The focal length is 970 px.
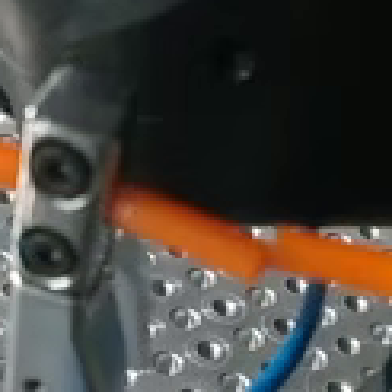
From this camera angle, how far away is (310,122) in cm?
8.6

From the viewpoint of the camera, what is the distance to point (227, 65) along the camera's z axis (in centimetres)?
8.2

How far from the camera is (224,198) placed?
0.091 m

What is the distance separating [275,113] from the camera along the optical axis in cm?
8.5

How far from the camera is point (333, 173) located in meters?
0.089

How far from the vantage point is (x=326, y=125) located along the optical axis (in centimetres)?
8.6

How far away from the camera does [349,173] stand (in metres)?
0.089

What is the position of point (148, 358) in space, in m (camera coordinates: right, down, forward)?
(-0.014, 0.047, 0.276)

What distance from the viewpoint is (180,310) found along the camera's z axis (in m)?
0.294

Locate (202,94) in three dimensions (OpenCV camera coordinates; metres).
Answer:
(0.001, -0.009, 0.084)

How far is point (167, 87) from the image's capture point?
0.083 m

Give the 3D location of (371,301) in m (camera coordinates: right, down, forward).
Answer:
(0.057, 0.034, 0.312)
